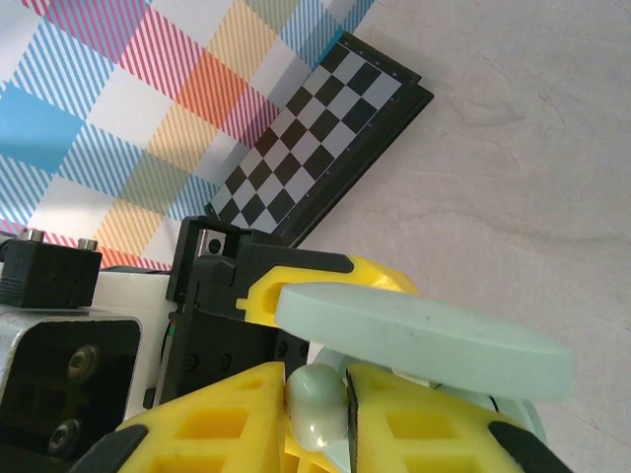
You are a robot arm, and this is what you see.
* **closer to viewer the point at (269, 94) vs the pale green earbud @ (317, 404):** The pale green earbud @ (317, 404).
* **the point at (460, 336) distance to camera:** 0.060 metres.
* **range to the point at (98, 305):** 0.125 metres.
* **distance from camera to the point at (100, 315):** 0.100 metres.
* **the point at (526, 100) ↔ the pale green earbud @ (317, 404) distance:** 0.441 metres.
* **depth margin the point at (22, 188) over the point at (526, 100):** 0.107 metres.
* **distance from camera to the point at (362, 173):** 0.516 metres.
